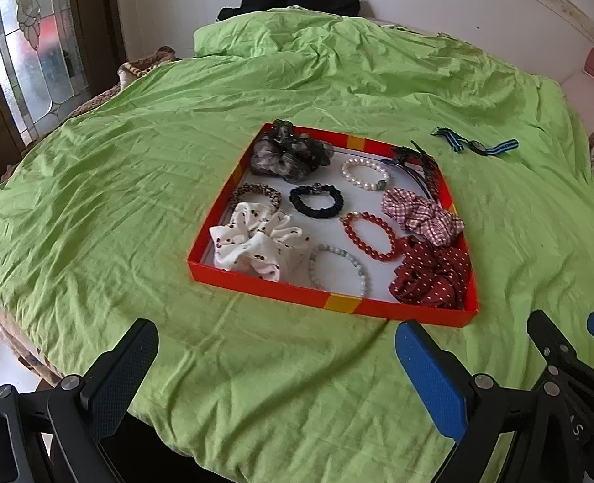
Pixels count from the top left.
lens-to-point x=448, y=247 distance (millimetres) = 253
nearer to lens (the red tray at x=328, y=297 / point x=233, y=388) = point x=233, y=388
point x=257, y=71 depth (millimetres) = 530
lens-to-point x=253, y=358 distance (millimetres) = 194
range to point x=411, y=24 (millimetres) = 655
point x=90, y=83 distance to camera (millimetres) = 762
